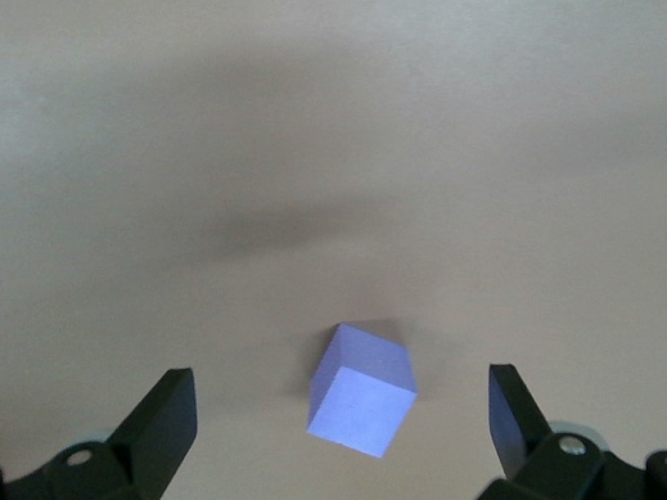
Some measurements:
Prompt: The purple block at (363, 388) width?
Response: 78 mm

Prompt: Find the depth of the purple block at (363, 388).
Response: 347 mm

